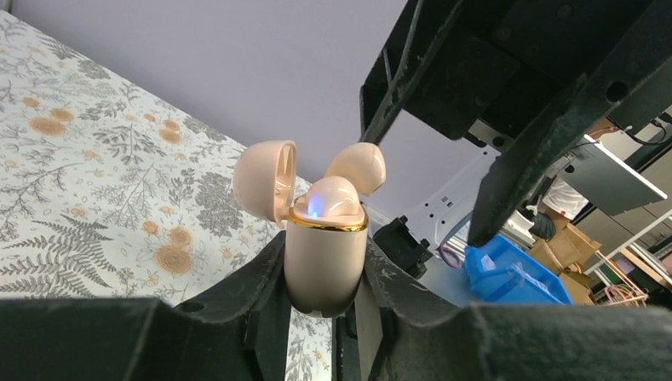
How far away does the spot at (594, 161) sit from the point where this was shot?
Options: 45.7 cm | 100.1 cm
100.1 cm
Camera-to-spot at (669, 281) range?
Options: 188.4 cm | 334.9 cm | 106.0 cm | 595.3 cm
334.9 cm
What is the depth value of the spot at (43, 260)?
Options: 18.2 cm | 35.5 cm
35.5 cm
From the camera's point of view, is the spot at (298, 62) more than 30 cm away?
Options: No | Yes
Yes
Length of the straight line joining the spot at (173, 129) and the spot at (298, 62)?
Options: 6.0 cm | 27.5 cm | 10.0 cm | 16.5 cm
27.5 cm
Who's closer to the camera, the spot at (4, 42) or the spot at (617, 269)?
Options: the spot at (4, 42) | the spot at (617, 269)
the spot at (4, 42)
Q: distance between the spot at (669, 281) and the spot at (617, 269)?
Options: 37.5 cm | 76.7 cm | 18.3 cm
37.5 cm
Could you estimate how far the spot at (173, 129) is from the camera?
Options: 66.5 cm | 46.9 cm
66.5 cm
